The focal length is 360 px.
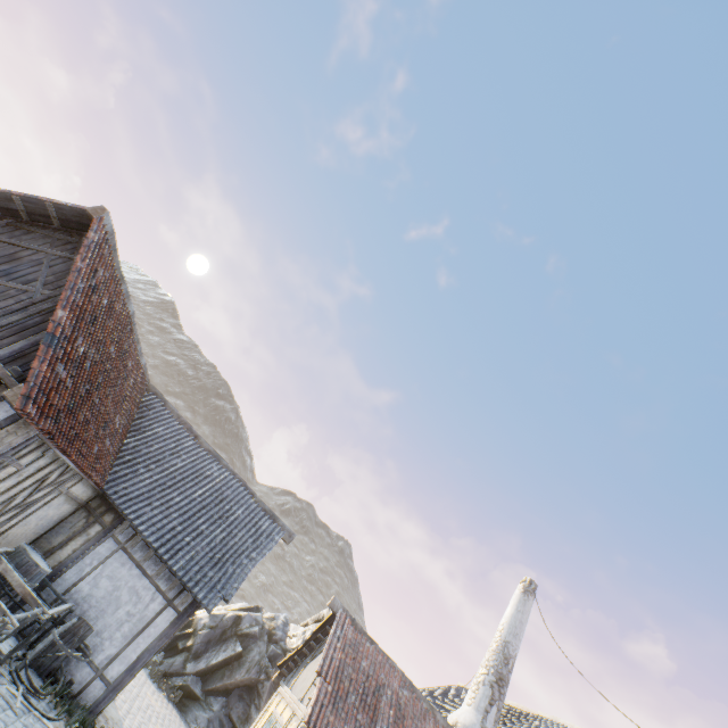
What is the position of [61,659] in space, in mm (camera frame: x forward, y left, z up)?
(8039, 6670, -6519)

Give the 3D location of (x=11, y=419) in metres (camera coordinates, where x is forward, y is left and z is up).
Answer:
(5.86, 5.67, -0.89)

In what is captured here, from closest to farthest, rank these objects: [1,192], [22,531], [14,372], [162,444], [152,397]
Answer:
[14,372], [1,192], [22,531], [162,444], [152,397]

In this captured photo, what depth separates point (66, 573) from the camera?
9125 mm

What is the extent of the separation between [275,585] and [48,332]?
80927 mm

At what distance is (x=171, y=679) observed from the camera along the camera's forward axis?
606 inches

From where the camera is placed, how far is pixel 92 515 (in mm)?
9867

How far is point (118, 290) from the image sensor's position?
29.0ft

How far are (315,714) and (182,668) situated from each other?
987 cm

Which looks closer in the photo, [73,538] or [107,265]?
[107,265]

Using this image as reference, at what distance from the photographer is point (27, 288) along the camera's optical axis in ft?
22.0

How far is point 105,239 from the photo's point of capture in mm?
7508

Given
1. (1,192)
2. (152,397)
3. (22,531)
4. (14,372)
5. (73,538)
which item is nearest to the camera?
(14,372)

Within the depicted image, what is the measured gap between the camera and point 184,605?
9656mm

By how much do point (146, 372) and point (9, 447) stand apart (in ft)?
24.0

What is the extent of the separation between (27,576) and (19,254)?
22.5 feet

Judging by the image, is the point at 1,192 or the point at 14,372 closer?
the point at 14,372

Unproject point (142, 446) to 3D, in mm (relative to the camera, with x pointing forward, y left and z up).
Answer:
(11398, 6928, -2582)

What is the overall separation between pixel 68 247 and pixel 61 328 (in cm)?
235

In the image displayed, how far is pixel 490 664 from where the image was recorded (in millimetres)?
13773

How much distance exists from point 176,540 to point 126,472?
242 centimetres

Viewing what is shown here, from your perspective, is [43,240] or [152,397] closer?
[43,240]

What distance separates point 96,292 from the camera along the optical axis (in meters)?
7.44
